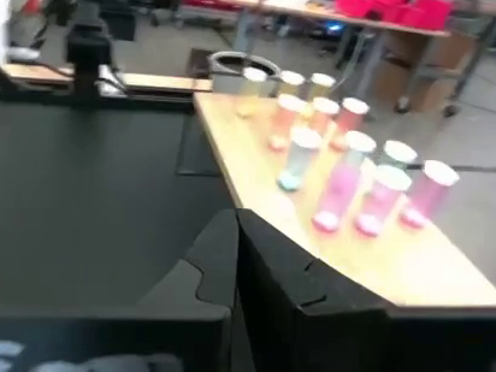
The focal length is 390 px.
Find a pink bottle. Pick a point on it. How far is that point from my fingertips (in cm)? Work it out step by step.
Where the fingertips would meet: at (233, 224), depth ≈ 10.9 cm
Pink bottle: at (340, 193), depth ≈ 33.2 cm
Ahead = object depth - fingertip depth = 33.2 - 10.9 = 22.3 cm
Right of the fingertips ≈ 11.3 cm
Down from the fingertips ≈ 1.2 cm
Total distance = √(ahead² + right² + down²) = √(22.3² + 11.3² + 1.2²) = 25.0 cm
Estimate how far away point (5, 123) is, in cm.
67.9
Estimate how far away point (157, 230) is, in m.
0.524
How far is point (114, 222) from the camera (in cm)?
52.3
